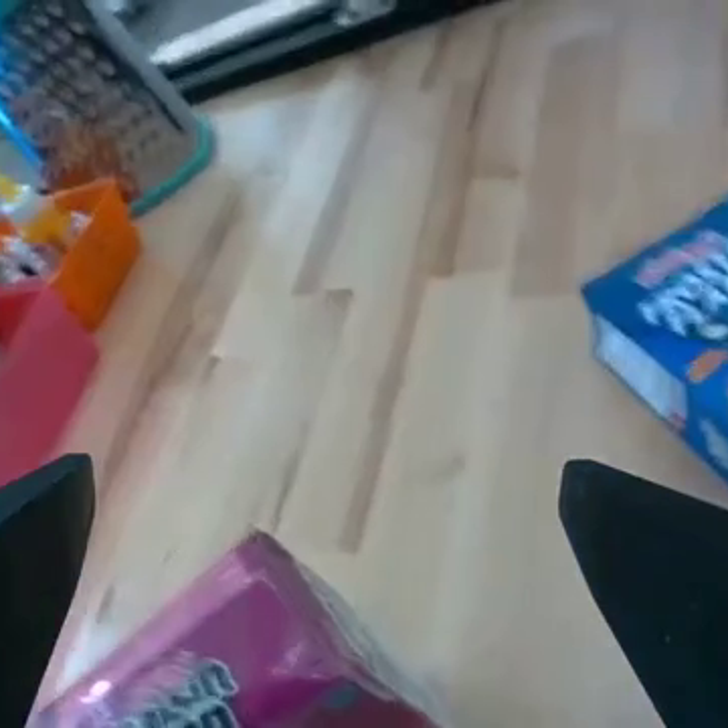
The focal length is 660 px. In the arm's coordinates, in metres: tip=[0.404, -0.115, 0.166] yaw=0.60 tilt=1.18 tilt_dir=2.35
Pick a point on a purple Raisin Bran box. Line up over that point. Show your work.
Purple Raisin Bran box: pixel (253, 656)
Going straight down, the gripper lands: below the picture
Offset right in the picture ≈ -0.030 m
Offset up in the picture ≈ -0.011 m, after correcting for the viewing angle (in raw pixels, the point is above the landing spot)
Picture right, in the arm's axes = (cos(yaw), sin(yaw)) = (cos(0.60), sin(0.60)) = (0.825, 0.565)
Picture up, in the arm's axes = (-sin(yaw), cos(yaw)) = (-0.565, 0.825)
Move = offset right × picture right + offset up × picture up = -0.030 × (0.825, 0.565) + (-0.011) × (-0.565, 0.825) = (-0.019, -0.026) m
Target = tip + move = (0.404, -0.115) + (-0.019, -0.026) = (0.385, -0.141) m
Distance to move = √((-0.019)² + (-0.026)²) = 0.032 m
Lined up already (within 0.02 m)? 0.032 ≥ 0.02, so no
